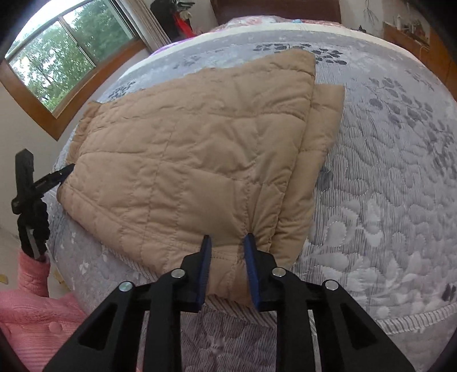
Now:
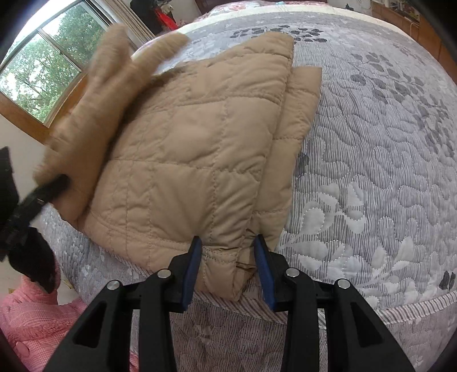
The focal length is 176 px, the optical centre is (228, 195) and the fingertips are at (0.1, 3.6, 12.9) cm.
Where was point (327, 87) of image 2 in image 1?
[348, 109]
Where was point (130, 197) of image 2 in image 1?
[155, 196]
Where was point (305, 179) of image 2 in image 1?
[330, 194]
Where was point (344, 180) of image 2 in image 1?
[364, 197]
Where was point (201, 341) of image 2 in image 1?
[212, 352]
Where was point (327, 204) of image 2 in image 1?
[349, 218]
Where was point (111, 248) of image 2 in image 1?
[120, 248]
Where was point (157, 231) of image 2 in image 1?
[182, 233]
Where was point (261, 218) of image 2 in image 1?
[283, 226]
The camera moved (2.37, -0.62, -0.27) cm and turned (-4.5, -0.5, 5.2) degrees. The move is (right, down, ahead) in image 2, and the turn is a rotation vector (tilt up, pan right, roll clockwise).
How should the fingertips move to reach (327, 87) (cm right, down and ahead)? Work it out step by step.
Same point in image 1: (348, 109)
Lens distortion: too large to triangulate
Depth ≈ 14.7 cm
Right of the camera ≈ 11.1 cm
Down from the camera ≈ -12.0 cm
Offset = (right, down, depth) − fingertips = (11.1, -12.0, 14.7) − (0.1, 3.6, 12.9) = (11.0, -15.6, 1.8) cm
Between the fingers? no
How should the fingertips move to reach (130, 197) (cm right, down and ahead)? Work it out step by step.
Same point in image 1: (155, 196)
Lens distortion: too large to triangulate
Depth ≈ 13.4 cm
Right of the camera ≈ -8.5 cm
Down from the camera ≈ 0.2 cm
Offset = (right, down, depth) − fingertips = (-8.5, 0.2, 13.4) − (0.1, 3.6, 12.9) = (-8.6, -3.4, 0.5) cm
Between the fingers? no
